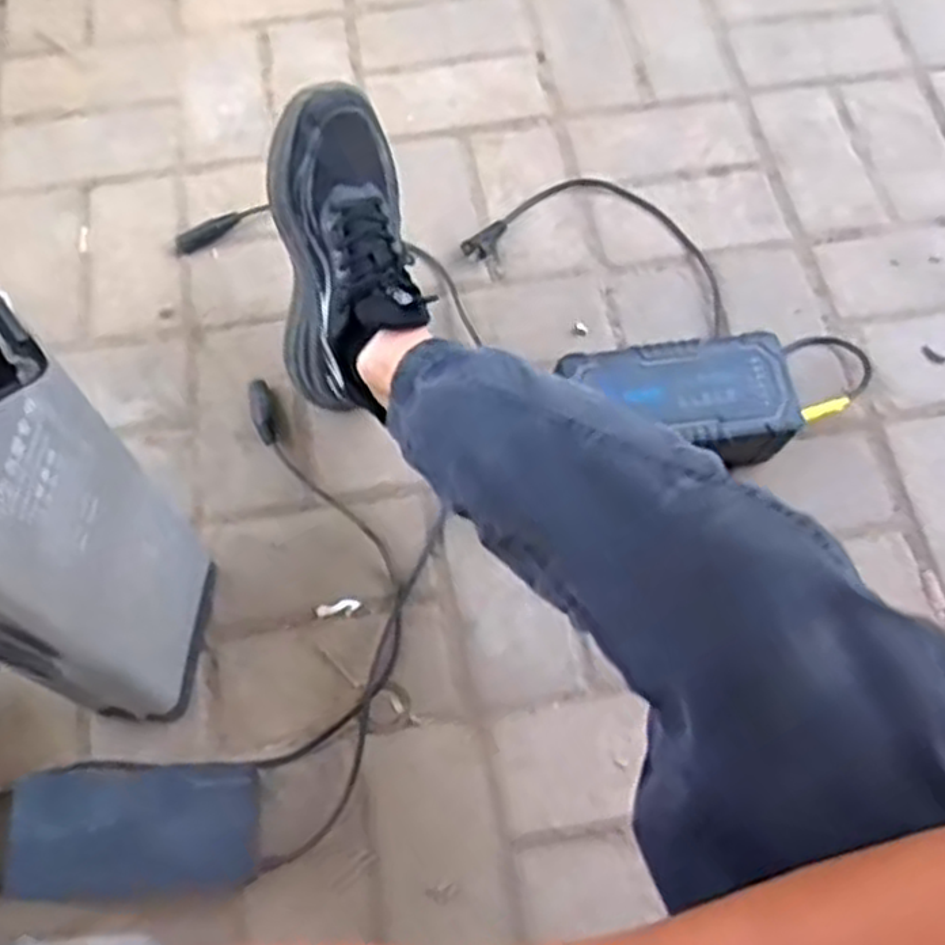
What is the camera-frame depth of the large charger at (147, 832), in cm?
68.5
